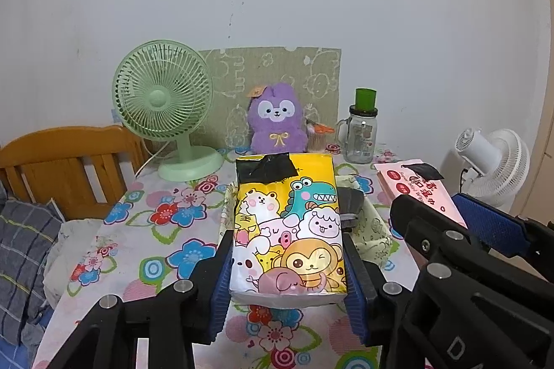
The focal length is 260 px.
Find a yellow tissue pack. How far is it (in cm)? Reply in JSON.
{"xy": [287, 230], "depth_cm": 10.8}
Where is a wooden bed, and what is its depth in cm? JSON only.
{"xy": [68, 167], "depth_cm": 68.5}
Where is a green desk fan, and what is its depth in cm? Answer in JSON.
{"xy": [165, 104], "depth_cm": 45.5}
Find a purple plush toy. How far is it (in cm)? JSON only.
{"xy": [279, 121], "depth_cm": 62.4}
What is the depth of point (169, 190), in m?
0.548
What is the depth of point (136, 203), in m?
0.497
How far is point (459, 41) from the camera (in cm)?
65.0
